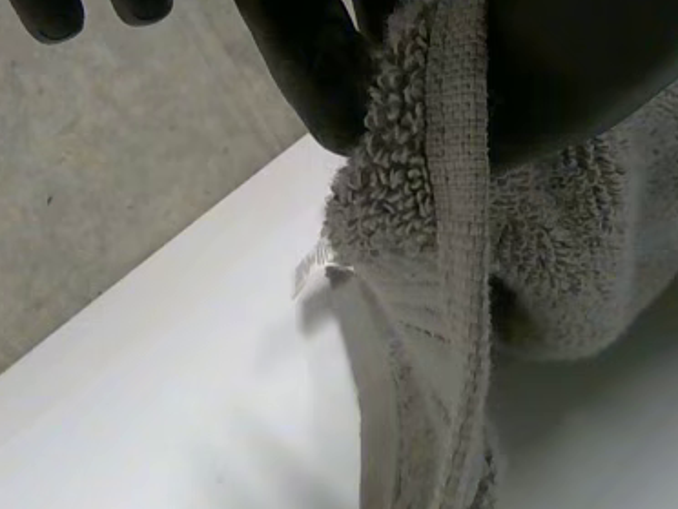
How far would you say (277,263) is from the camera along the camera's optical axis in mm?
523

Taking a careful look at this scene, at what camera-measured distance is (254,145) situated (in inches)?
29.03

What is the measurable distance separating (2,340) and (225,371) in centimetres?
32.8

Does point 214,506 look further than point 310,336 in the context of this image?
No

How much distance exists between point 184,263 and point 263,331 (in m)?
0.206

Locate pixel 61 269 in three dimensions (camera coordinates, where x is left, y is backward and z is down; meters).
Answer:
(0.258, -0.671, 0.013)

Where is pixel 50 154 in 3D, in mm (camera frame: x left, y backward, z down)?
(261, -648, -91)

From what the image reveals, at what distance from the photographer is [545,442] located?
25.0cm

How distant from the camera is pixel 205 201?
28.47 inches

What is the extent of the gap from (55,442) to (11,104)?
1.007 ft

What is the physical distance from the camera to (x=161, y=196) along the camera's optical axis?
0.702 metres

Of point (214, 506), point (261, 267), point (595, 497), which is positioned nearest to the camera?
point (595, 497)

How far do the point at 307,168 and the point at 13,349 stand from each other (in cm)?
31.6

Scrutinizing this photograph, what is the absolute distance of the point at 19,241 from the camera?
0.650 meters

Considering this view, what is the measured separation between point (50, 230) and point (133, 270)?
85 mm

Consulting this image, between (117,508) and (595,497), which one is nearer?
(595,497)

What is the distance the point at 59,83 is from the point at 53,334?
23.0 cm

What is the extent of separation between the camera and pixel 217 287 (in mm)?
549

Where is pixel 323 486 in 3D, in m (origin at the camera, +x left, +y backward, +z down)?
(0.006, -0.307, 0.098)

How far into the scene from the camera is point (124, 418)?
17.96 inches

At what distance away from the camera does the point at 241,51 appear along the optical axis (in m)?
0.711

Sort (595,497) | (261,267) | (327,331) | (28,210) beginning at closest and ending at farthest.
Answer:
(595,497), (327,331), (261,267), (28,210)

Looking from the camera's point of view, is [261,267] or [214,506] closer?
[214,506]
